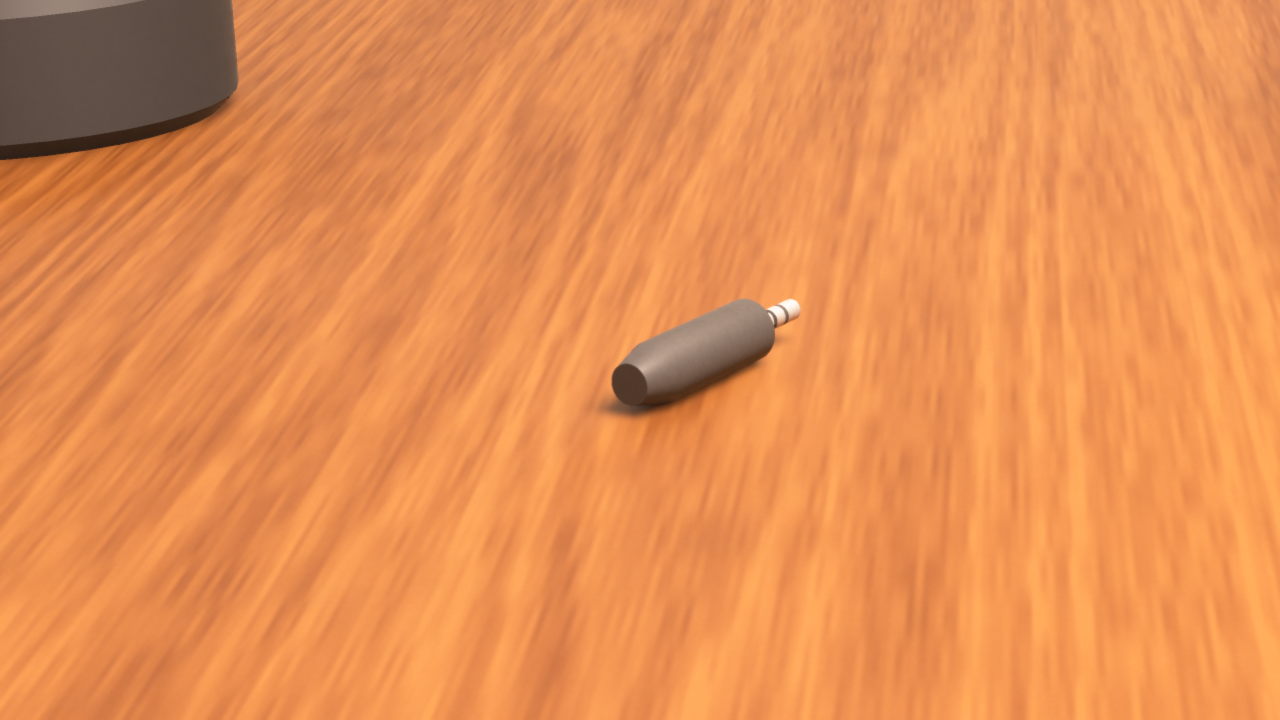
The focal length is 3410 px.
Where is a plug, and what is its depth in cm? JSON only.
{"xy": [699, 352], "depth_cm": 53.4}
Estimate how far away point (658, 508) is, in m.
0.49
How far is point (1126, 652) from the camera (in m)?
0.42
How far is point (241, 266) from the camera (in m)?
0.63
